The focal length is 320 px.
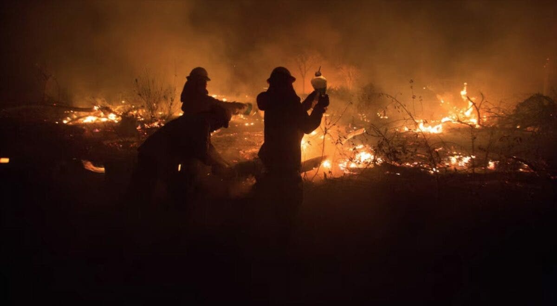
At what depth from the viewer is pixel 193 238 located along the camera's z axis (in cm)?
359

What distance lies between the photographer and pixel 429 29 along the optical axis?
18984mm

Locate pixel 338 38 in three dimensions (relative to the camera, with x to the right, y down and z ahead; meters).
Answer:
(3.68, -7.08, 19.78)

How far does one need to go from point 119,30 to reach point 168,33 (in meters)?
2.72

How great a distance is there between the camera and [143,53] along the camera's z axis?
18172 millimetres

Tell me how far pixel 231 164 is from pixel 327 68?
51.7 ft

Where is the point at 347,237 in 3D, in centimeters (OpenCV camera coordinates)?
(78, 95, 363)

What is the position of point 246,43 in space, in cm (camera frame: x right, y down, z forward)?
(-207, -702, 2061)

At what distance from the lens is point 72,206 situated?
431cm

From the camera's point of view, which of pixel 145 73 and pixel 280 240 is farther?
pixel 145 73

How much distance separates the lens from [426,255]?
3229 mm

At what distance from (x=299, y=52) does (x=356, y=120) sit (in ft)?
31.7

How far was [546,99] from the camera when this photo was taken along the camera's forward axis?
308 inches

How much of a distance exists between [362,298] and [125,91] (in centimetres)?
1754

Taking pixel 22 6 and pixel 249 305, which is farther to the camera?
pixel 22 6

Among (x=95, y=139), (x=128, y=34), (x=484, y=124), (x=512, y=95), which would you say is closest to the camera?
(x=95, y=139)

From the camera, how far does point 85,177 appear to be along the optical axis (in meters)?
5.18

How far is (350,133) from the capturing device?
8188 mm

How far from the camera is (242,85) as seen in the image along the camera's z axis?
19.0 meters

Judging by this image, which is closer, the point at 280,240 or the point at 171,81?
the point at 280,240

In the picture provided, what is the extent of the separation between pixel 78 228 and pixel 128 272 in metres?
1.23

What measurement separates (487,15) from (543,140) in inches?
516

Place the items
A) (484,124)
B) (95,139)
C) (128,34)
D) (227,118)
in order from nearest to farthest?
1. (227,118)
2. (95,139)
3. (484,124)
4. (128,34)
